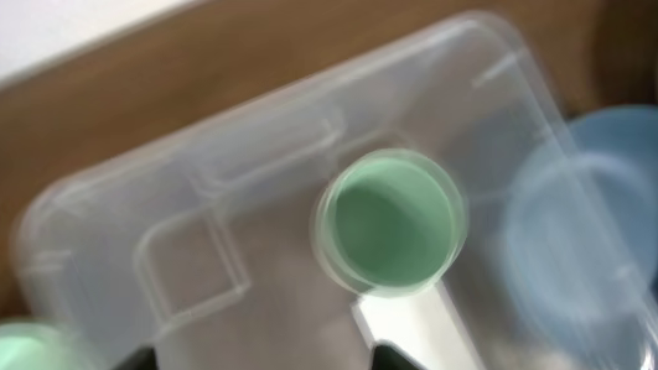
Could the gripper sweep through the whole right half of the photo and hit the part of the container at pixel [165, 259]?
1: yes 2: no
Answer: 2
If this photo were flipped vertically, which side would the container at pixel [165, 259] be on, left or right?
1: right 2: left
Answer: 2
